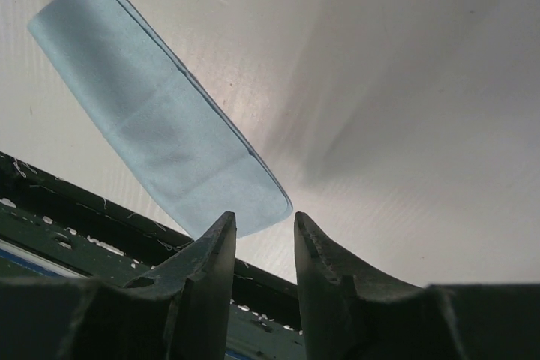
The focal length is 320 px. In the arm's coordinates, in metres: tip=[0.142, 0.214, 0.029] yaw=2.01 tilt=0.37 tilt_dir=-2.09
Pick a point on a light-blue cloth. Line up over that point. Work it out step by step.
Light-blue cloth: pixel (193, 161)
Going straight down, the gripper lands at: (273, 190)
Offset right in the image ≈ -0.042 m
Offset up in the image ≈ 0.012 m
Image right, in the arm's axes = (cos(yaw), sin(yaw)) = (cos(2.01), sin(2.01)) = (-0.425, 0.905)
Image up, in the arm's axes = (-sin(yaw), cos(yaw)) = (-0.905, -0.425)
Move = offset right · image right + offset up · image up = -0.042 · (-0.425, 0.905) + 0.012 · (-0.905, -0.425) = (0.007, -0.043) m
Goal = tip + move = (0.142, 0.214) + (0.007, -0.043) = (0.149, 0.171) m
Distance to move = √(0.007² + (-0.043)²) = 0.044 m
Lined up before moving (within 0.02 m)? 0.044 ≥ 0.02, so no
